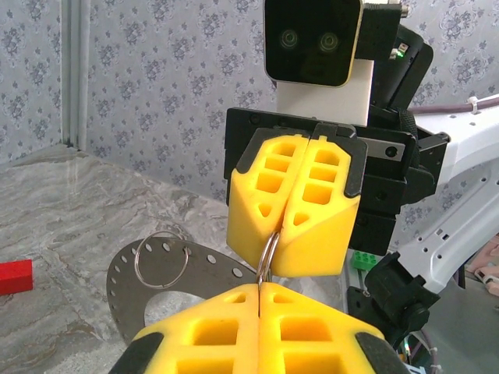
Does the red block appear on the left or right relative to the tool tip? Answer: left
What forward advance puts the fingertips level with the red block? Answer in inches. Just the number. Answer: 8.9
